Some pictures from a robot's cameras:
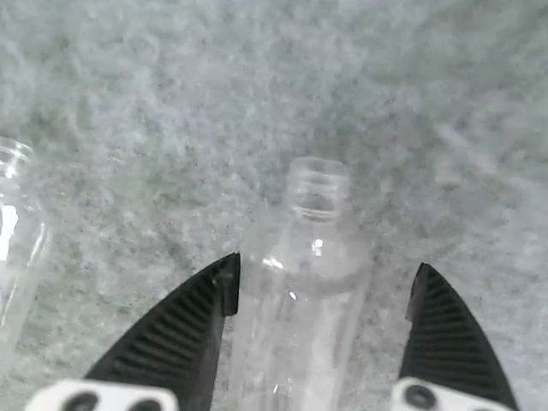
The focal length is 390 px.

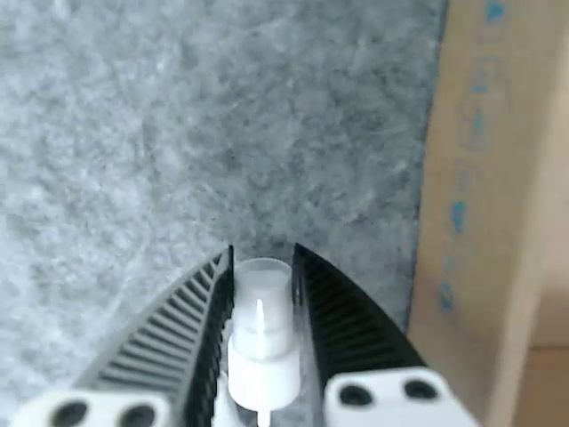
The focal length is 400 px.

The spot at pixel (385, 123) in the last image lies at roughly 15.2 cm from the camera.
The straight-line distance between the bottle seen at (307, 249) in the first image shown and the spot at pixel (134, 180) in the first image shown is 6.8 cm.
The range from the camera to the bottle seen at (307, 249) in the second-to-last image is 14.1 cm.
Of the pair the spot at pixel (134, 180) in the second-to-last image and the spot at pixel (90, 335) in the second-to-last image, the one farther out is the spot at pixel (90, 335) in the second-to-last image.
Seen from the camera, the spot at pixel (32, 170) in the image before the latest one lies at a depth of 14.0 cm.
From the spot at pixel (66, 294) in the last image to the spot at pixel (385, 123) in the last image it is 15.0 cm.
